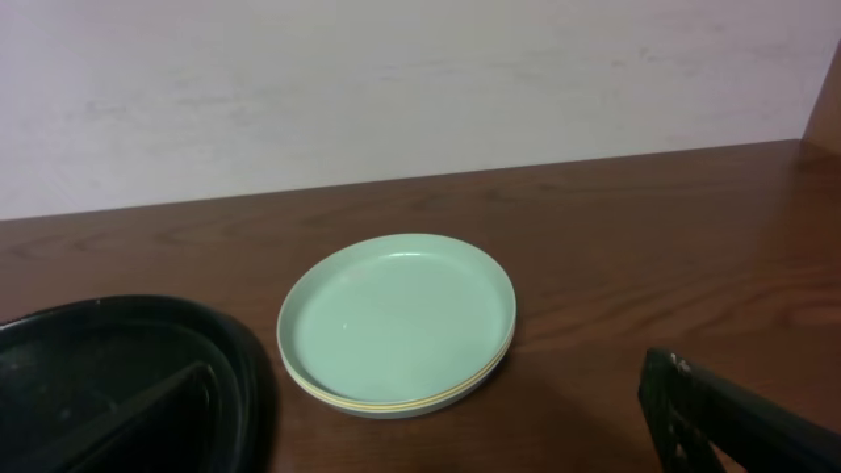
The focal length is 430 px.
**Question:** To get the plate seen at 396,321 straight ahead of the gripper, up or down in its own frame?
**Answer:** Shift down.

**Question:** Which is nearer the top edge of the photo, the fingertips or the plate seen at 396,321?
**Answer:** The plate seen at 396,321 is nearer the top of the photo than the fingertips.

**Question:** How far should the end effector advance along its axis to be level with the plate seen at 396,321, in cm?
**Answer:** 21.1 centimetres from the fingertips.

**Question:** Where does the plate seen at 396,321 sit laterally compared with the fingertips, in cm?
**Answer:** Around 1.8 centimetres left.

